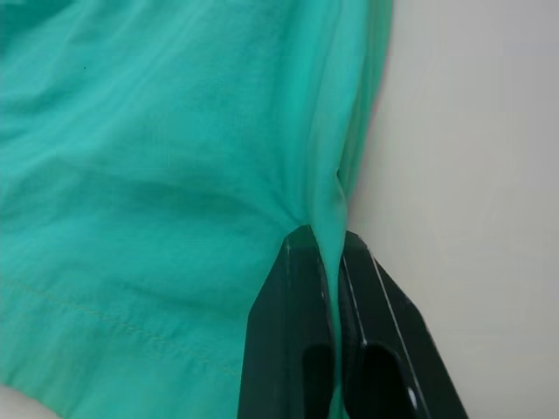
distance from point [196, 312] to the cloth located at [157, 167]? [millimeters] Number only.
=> 43
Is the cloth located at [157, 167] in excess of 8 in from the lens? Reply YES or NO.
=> NO.
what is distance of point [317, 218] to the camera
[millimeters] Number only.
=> 78
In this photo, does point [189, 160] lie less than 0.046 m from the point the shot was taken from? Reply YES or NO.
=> NO.
